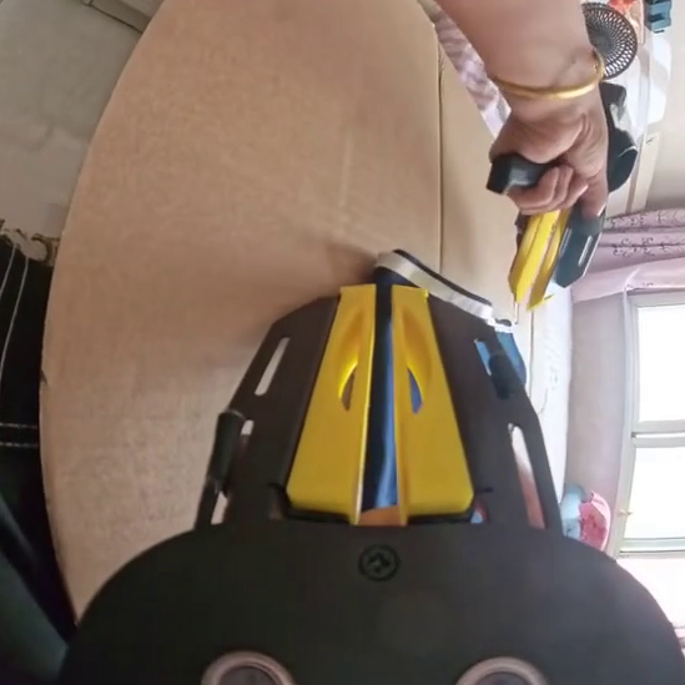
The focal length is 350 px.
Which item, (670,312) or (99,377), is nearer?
(99,377)

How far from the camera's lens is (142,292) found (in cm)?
24.8

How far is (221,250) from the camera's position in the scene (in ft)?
0.970

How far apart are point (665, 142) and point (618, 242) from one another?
1490 millimetres

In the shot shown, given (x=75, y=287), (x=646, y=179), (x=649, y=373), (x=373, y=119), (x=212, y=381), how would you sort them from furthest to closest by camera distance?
(x=649, y=373) → (x=646, y=179) → (x=373, y=119) → (x=212, y=381) → (x=75, y=287)

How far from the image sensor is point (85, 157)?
20.3cm

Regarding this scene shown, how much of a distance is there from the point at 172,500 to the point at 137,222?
22.5 cm

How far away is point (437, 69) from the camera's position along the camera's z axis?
586 millimetres

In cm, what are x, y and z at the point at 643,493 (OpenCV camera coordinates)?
(388.6, 218.8, 341.3)

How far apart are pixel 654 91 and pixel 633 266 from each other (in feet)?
8.138

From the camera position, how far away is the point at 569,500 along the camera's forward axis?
10.691 feet

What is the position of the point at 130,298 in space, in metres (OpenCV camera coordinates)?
(-0.162, -0.028, 0.242)

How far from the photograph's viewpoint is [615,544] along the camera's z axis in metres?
3.364

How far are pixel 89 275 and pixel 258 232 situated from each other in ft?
0.522

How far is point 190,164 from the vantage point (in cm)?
26.4

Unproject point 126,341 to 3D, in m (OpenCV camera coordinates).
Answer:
(-0.163, 0.003, 0.242)

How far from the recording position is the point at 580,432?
12.671 ft

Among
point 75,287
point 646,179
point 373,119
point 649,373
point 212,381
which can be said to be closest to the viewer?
point 75,287

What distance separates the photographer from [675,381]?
10.881ft

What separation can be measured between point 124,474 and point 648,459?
215.03 inches

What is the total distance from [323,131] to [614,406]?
16.084 ft

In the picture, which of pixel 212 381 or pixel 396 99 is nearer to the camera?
pixel 212 381
